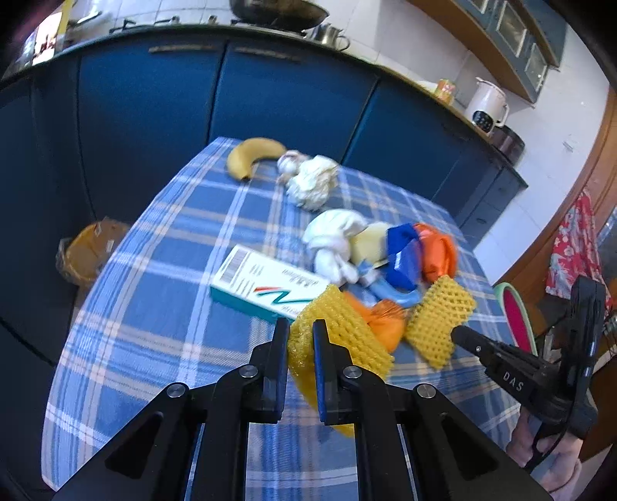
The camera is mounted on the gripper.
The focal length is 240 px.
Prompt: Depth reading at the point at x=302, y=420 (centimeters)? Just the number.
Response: 13.8

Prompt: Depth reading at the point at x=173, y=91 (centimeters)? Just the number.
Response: 36.9

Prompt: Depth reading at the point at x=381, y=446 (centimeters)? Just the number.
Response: 4.2

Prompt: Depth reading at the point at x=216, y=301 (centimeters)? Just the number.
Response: 18.1

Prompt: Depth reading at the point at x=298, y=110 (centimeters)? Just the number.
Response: 49.8

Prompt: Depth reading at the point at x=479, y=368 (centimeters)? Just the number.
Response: 20.9

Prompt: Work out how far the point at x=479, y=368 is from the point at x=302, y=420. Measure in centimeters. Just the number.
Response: 22.6

